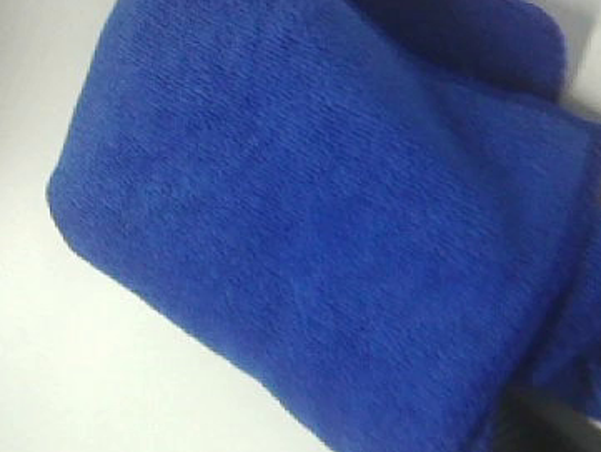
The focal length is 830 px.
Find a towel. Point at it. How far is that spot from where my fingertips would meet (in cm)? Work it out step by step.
Where the fingertips would meet: at (228, 451), depth ~ 12.0 cm
Towel: at (323, 159), depth ~ 21.1 cm
Ahead = object depth - fingertip depth = 21.1 - 12.0 = 9.1 cm
Right of the fingertips ~ 2.4 cm
Down from the fingertips ~ -5.0 cm
Straight-line distance = sqrt(ahead**2 + right**2 + down**2) = sqrt(9.1**2 + 2.4**2 + (-5.0)**2) = 10.7 cm
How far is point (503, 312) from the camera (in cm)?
18.7
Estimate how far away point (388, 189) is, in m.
0.201
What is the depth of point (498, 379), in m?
0.189
